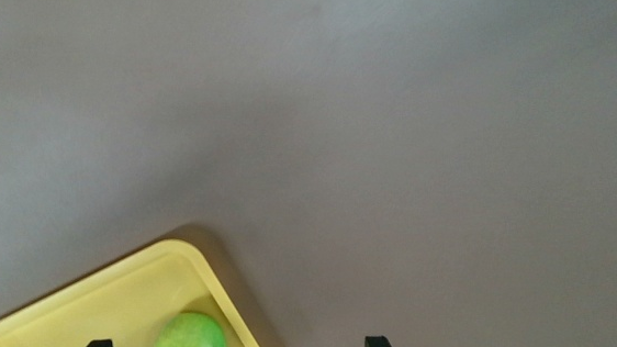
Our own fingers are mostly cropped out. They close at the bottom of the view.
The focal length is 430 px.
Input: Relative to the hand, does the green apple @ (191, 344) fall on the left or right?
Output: left
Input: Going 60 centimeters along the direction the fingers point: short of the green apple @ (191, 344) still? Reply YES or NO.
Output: NO.
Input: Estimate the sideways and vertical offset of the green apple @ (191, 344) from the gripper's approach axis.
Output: Left 6.6 centimeters, down 13.0 centimeters.
